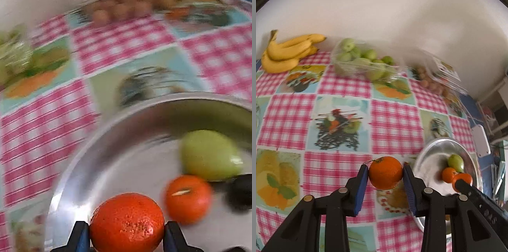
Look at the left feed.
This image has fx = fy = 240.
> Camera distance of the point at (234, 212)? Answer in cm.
Somewhere near 17.1 centimetres.
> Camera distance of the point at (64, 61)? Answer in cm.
Somewhere near 30.9 centimetres.
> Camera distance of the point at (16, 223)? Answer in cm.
Somewhere near 20.7 centimetres.
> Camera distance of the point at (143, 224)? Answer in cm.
Somewhere near 10.2 centimetres.
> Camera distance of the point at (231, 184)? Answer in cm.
Somewhere near 16.6 centimetres.
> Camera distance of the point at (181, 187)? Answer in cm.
Somewhere near 16.3 centimetres.
